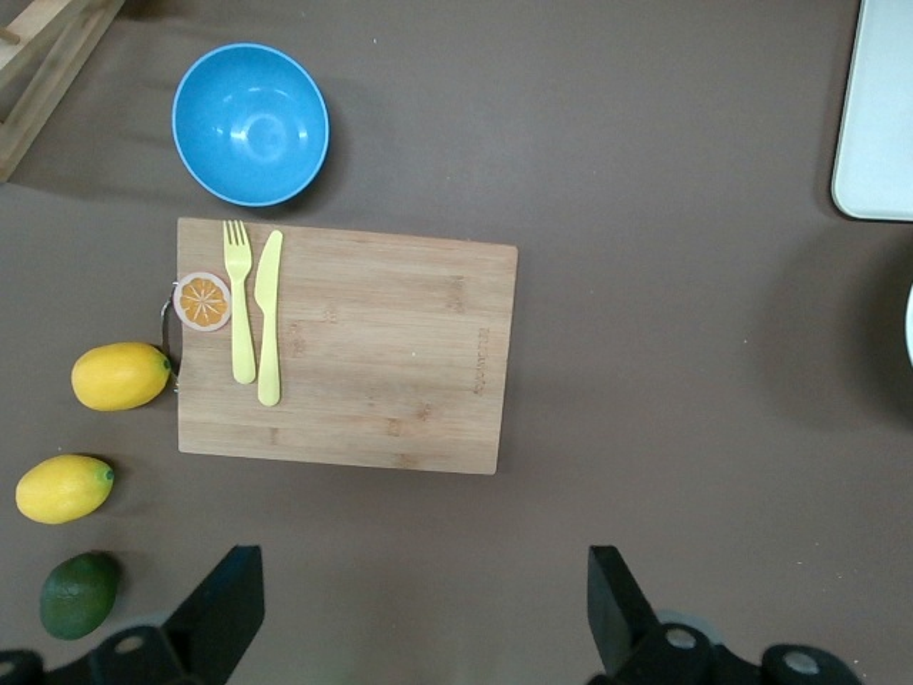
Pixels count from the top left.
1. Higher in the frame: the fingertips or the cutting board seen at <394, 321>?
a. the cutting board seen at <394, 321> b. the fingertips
a
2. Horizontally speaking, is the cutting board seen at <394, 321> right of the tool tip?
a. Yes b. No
b
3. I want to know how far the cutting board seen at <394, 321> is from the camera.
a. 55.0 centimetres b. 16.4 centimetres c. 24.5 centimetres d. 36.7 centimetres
a
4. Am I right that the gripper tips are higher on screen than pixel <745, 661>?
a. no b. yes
b
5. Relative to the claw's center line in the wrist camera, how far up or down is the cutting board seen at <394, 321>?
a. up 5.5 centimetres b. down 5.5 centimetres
a
